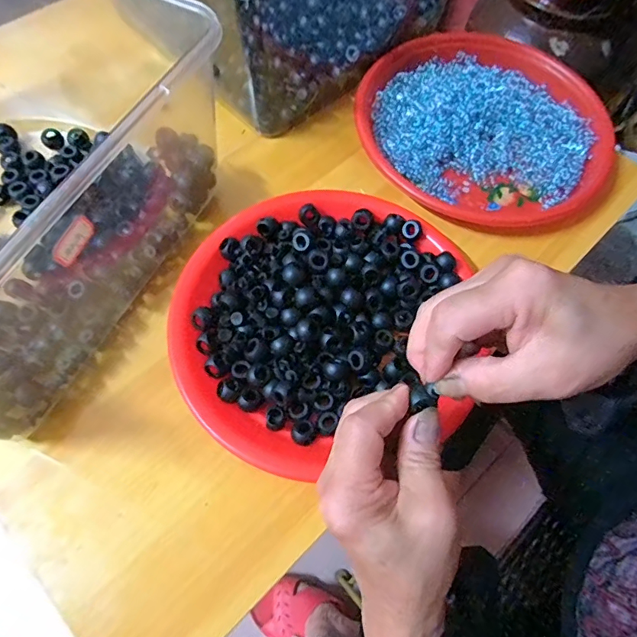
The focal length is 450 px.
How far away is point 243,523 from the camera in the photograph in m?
0.304

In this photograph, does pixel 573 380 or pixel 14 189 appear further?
pixel 14 189

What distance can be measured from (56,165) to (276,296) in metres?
0.236

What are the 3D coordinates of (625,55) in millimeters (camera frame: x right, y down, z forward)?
(618, -527, 902)

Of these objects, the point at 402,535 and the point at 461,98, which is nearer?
the point at 402,535

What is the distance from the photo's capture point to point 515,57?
48.5 centimetres

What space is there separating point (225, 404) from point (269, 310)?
74 mm

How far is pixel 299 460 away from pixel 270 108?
0.327 m

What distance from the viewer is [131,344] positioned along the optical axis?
0.358m

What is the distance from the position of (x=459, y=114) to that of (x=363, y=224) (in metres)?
0.168

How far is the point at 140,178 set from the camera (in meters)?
0.398

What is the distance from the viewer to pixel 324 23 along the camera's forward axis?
45.1cm

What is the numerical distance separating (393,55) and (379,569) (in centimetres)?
47.1

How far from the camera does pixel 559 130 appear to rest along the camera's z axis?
1.461 ft

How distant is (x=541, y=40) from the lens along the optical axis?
89.6cm

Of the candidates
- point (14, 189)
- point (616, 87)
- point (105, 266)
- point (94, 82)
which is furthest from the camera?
point (616, 87)

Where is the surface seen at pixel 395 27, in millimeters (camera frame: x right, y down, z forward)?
(78, -288, 461)

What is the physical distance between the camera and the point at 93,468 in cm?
31.8

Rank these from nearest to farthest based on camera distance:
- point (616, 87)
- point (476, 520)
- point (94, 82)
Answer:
point (94, 82)
point (476, 520)
point (616, 87)

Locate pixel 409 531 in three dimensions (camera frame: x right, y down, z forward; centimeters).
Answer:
(4.2, 9.8, 20.1)

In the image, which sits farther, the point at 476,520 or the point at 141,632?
the point at 476,520

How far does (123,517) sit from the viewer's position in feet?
0.999

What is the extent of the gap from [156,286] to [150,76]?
25.8 cm
